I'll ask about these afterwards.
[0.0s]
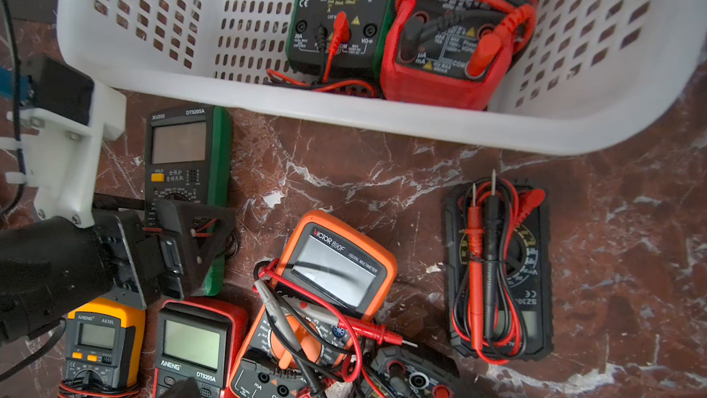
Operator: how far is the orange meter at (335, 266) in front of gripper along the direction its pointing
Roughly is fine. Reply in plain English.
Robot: Estimated 0.11 metres.
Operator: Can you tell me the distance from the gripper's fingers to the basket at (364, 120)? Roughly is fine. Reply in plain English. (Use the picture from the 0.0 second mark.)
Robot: 0.11 metres.
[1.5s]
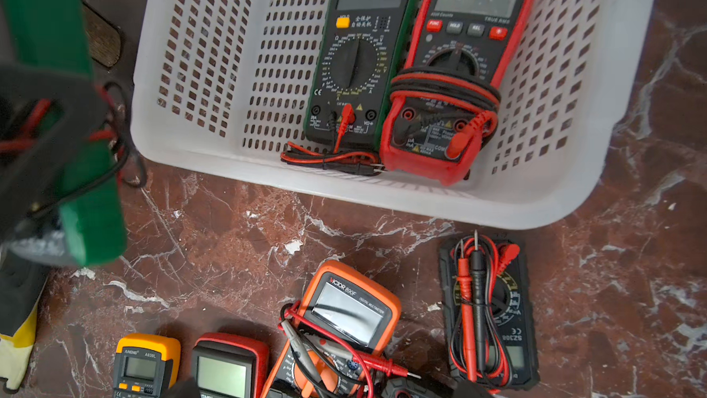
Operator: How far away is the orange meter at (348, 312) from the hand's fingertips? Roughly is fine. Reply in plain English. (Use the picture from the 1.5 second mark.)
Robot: Roughly 0.14 metres.
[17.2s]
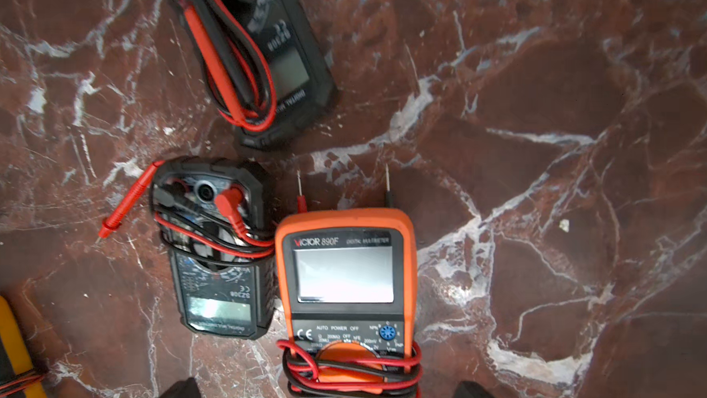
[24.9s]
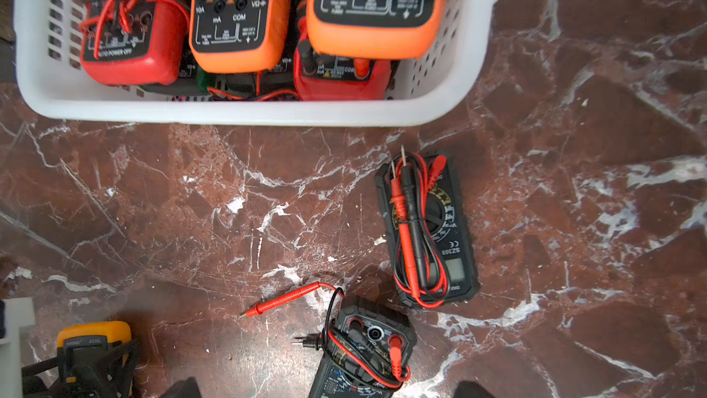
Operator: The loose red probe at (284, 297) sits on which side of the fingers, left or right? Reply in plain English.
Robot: The loose red probe at (284, 297)? left.
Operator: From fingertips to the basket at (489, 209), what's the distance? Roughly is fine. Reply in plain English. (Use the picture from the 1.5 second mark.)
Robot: The gap is 0.13 metres.
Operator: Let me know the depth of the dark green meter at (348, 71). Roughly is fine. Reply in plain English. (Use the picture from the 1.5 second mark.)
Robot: It's about 0.26 metres away.
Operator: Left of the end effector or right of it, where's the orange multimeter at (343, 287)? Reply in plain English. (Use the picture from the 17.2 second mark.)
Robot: Right for the orange multimeter at (343, 287).
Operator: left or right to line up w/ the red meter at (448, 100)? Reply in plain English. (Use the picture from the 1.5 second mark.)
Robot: Right!
